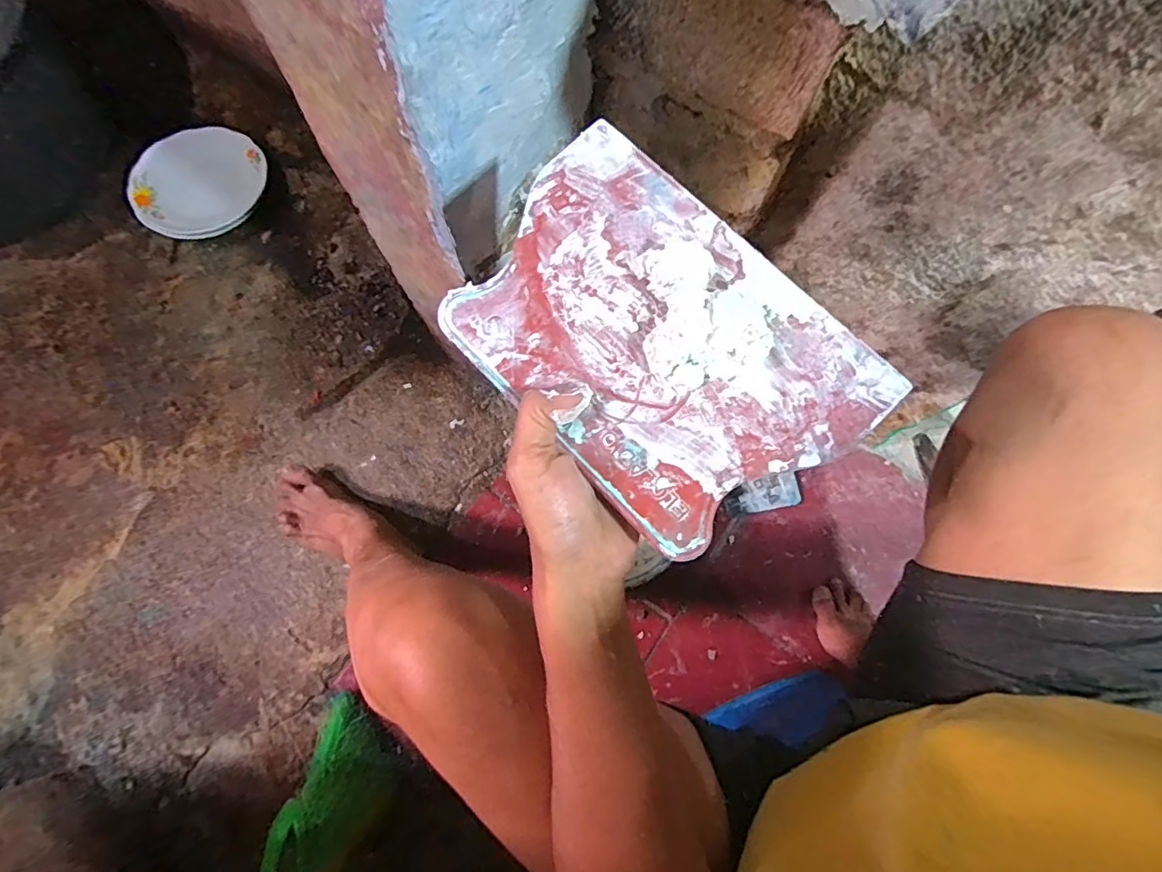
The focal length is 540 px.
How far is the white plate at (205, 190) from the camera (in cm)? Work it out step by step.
Edge pixels: (126, 184), (267, 183)
True size: about 24.3 cm
Size in the image = sqrt((267 - 126)^2 + (184 - 183)^2) = 141 px
Depth = focal length * true size / size in the image = 540 * 24.3 / 141 = 93.1 cm
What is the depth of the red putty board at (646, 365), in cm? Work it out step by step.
Edge pixels: (552, 157), (848, 453)
True size: about 20.4 cm
Size in the image = sqrt((848 - 552)^2 + (453 - 157)^2) = 419 px
Depth = focal length * true size / size in the image = 540 * 20.4 / 419 = 26.3 cm
